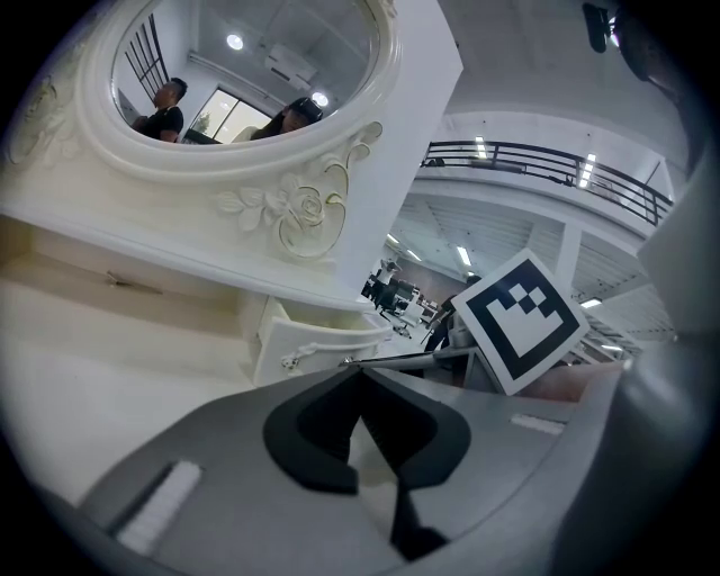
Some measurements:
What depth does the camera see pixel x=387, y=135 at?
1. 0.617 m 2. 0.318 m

2

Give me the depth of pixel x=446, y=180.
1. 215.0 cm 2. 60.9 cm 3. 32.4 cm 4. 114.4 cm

1

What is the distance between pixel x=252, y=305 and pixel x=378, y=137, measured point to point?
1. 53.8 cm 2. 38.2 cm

2

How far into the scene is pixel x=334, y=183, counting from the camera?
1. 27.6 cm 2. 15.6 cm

1

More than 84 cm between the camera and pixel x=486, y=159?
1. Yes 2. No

1

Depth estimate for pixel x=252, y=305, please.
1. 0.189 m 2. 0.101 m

1

